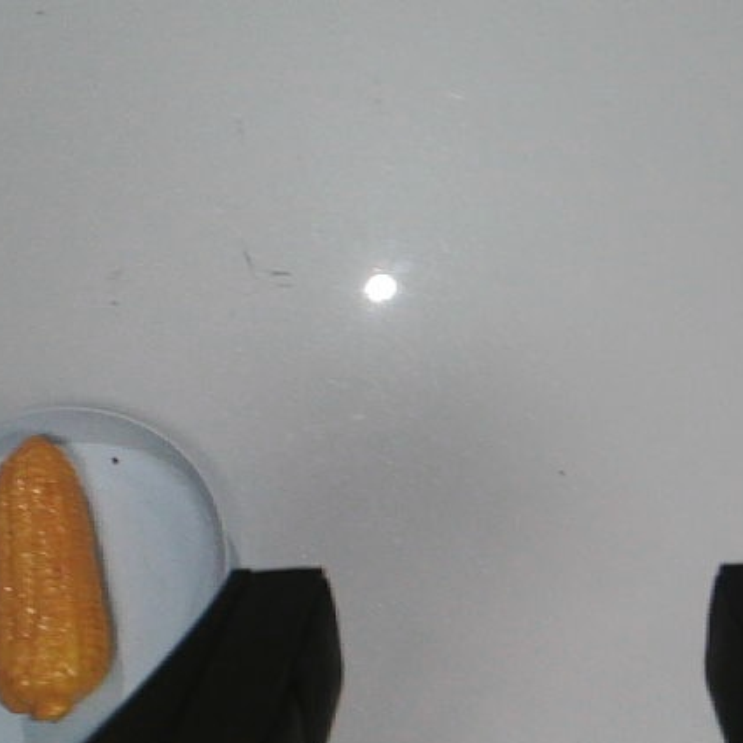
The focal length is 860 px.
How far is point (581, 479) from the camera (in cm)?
45.5
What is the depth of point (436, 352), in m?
0.479
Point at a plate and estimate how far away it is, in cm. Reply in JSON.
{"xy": [163, 546], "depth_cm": 43.6}
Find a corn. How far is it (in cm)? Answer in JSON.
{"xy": [49, 621], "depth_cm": 38.5}
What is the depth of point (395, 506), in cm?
44.7
